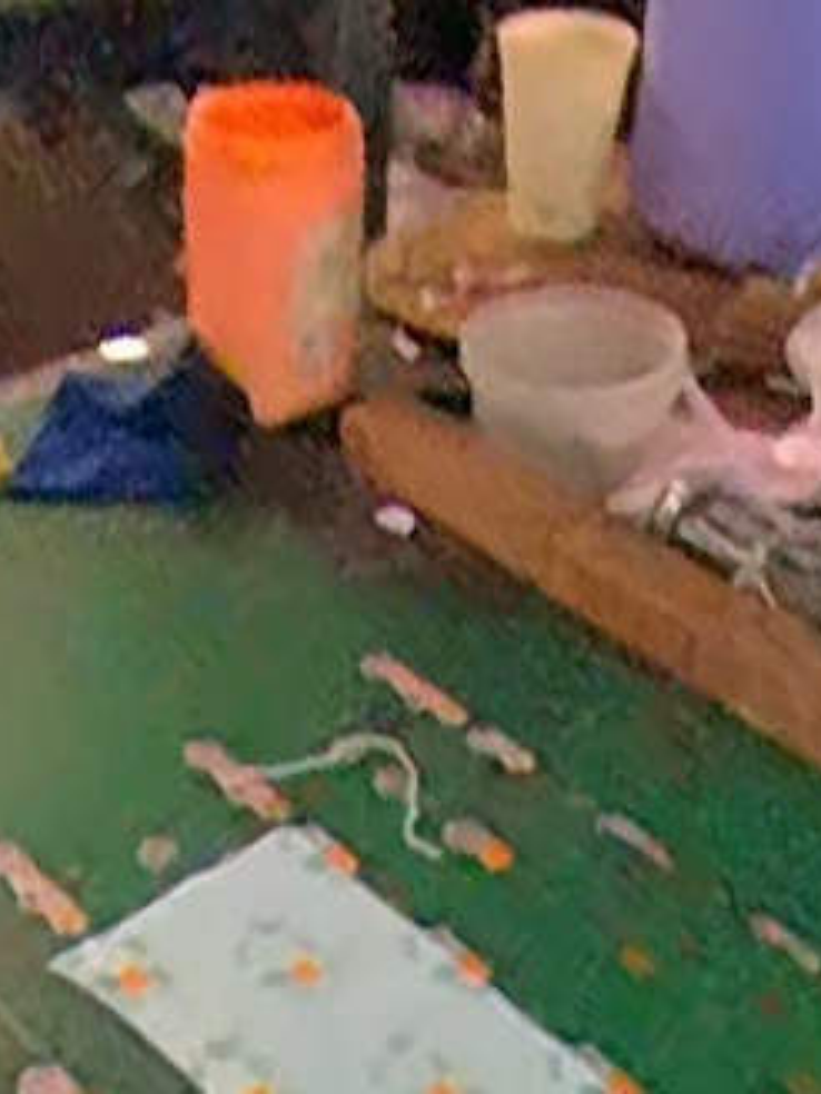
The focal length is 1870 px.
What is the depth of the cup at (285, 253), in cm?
103.0
